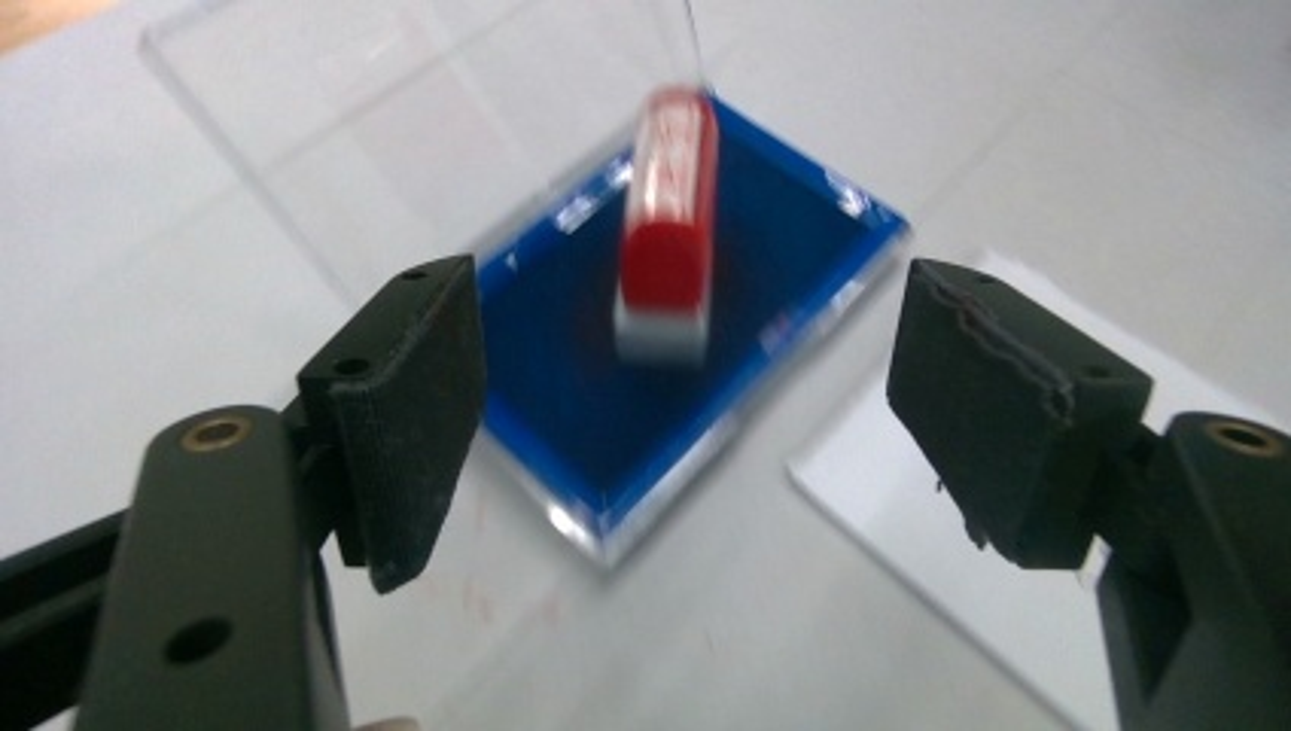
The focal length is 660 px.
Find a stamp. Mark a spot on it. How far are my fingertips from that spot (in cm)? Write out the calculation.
Where the fingertips would meet: at (674, 337), depth ~ 10.8 cm
Stamp: at (665, 214), depth ~ 14.7 cm
Ahead = object depth - fingertip depth = 14.7 - 10.8 = 3.9 cm
Right of the fingertips ~ 0.0 cm
Down from the fingertips ~ -2.9 cm
Straight-line distance = sqrt(ahead**2 + right**2 + down**2) = sqrt(3.9**2 + 0.0**2 + (-2.9)**2) = 4.9 cm
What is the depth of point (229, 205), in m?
0.22
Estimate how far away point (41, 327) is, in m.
0.20
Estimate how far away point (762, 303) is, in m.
0.19
